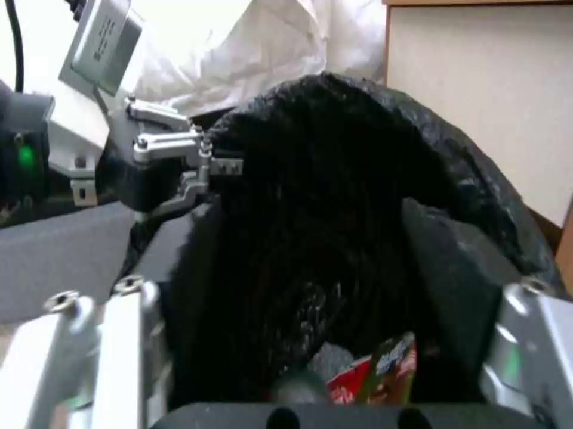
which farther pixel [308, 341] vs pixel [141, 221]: Pixel [308, 341].
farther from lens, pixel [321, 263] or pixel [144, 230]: Pixel [321, 263].
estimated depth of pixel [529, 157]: 29.8 centimeters.
